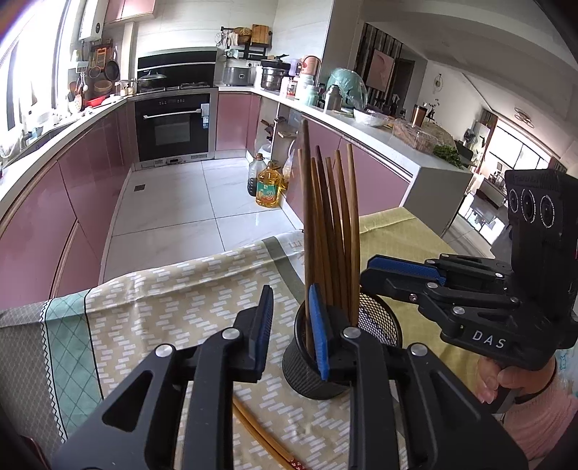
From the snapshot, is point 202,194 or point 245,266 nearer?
point 245,266

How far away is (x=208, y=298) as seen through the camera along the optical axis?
246mm

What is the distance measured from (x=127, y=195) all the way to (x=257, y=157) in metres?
1.161

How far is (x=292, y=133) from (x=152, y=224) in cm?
116.8

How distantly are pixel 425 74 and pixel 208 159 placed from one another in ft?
14.050

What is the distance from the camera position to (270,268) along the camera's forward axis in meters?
0.293

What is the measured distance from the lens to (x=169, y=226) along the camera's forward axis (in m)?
1.324

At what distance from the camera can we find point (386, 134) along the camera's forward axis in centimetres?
84.7

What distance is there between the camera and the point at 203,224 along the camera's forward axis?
1.407 meters

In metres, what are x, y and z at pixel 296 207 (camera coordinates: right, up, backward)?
(0.041, 0.180, -1.481)

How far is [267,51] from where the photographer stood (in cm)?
195.7

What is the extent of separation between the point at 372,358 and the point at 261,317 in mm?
50

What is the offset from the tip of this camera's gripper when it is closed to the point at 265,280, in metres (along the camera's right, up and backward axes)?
(-0.032, -0.025, -0.150)

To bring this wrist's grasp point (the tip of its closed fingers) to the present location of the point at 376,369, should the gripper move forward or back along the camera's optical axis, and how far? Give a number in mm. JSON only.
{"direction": "back", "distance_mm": 73}

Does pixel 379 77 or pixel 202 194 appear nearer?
pixel 202 194

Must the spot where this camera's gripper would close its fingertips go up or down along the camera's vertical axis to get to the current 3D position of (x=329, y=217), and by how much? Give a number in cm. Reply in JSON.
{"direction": "up", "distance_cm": 4.7}

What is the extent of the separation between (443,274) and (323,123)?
104.5 centimetres

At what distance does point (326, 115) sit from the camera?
93.2 centimetres

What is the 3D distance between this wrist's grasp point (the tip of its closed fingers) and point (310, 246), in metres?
0.035

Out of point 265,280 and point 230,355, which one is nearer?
point 230,355

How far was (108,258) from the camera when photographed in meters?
1.018

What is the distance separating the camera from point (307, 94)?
1224mm

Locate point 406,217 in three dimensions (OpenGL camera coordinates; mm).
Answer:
(271, 40, -470)

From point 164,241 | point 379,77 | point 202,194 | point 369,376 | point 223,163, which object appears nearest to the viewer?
point 369,376

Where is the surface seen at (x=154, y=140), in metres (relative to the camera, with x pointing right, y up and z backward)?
(-1.311, 0.907, -1.710)

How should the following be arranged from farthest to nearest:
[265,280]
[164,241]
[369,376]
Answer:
1. [164,241]
2. [265,280]
3. [369,376]

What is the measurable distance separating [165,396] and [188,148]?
233.2cm
